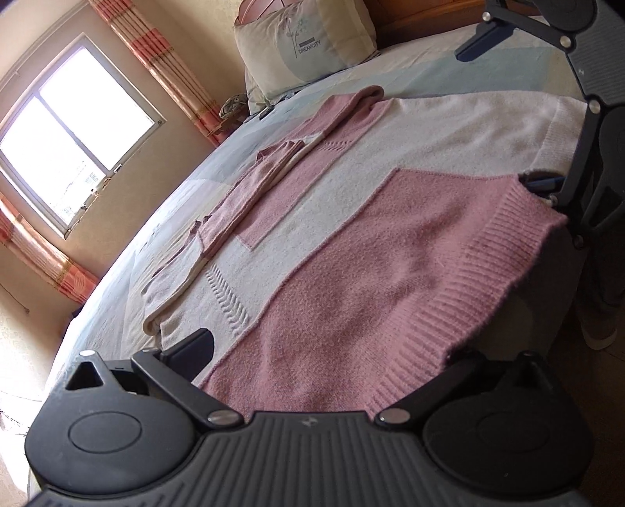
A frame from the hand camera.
Quick one: the bed at (449,78) nearer the lens than pixel (79,298)? Write 1 for yes and 0 for no.
1
In this picture, how far from the camera is pixel (105,125) (inches)? Digits only.
76.8
need distance the bed at (449,78) to pixel (381,257)
Measure in inches. Digits only.
13.4
What's farther from the viewpoint: pixel (381,257) or pixel (502,389)?
pixel (381,257)
Depth of pixel (343,324) from the viewer (inches)? Digits only.
7.1
Pixel (72,273) — depth (inches)? Digits only.
73.4
